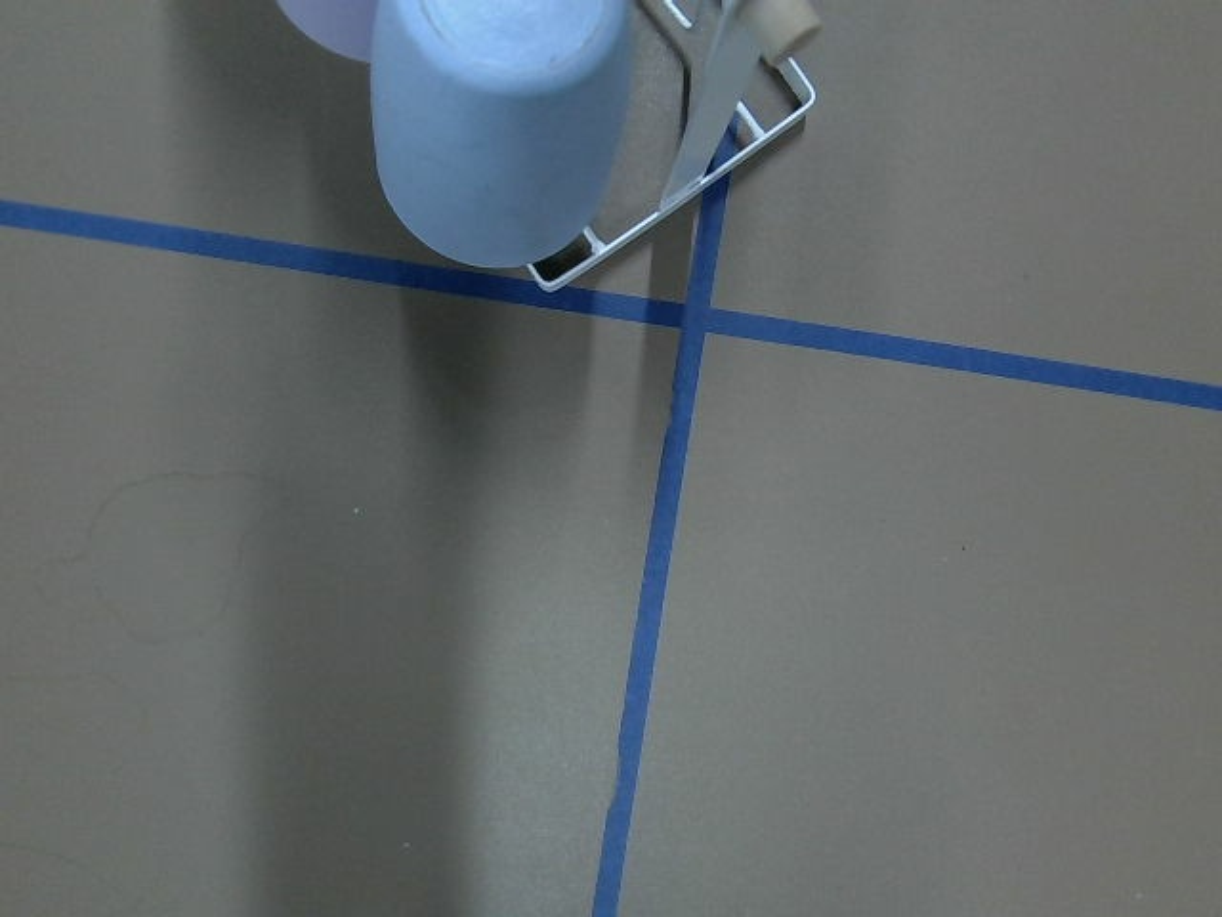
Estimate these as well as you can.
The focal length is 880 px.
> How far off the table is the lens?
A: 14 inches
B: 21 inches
A: 14 inches
